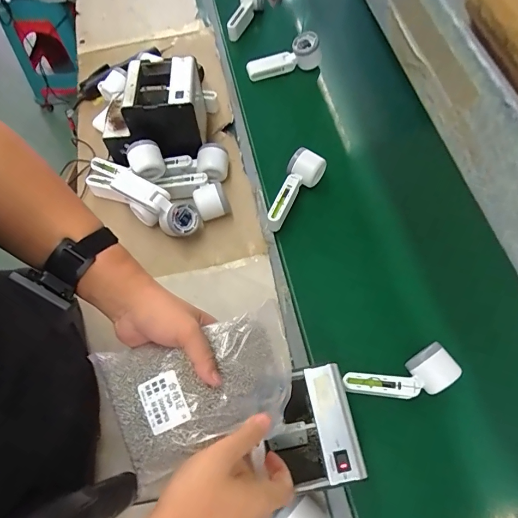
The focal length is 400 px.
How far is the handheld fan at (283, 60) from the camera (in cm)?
87.0
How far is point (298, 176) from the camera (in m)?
0.68
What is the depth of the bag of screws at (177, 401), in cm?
41.2
